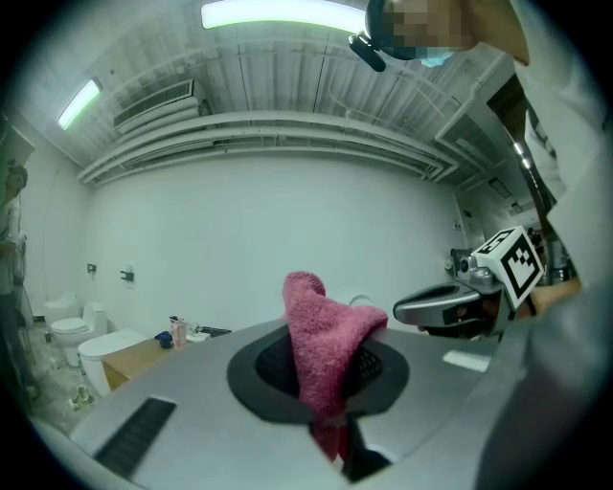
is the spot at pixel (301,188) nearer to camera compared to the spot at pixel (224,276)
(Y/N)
N
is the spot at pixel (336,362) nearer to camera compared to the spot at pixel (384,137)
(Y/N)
Y
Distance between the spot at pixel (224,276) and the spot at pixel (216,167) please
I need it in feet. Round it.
4ft
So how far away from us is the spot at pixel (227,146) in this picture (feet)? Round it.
4ft
